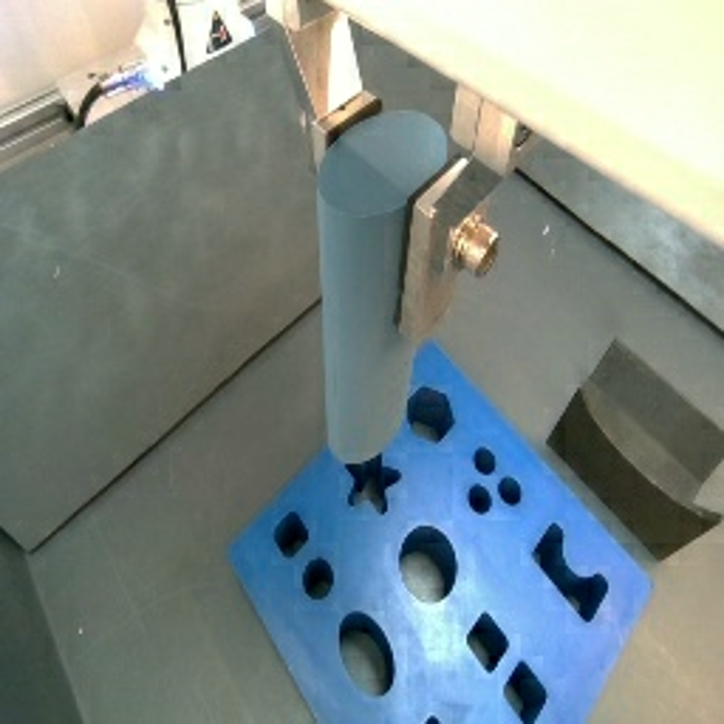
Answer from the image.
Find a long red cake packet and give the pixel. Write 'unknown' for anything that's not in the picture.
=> unknown
How far does the blue block at <453, 567> lie from the point of view of this shot? Roughly is fine. Write 'unknown' for anything that's not in the picture.
=> 34 cm
What is the depth value of the point at <227, 306>? Roughly is fine.
=> 44 cm
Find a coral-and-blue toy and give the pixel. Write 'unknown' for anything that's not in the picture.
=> unknown
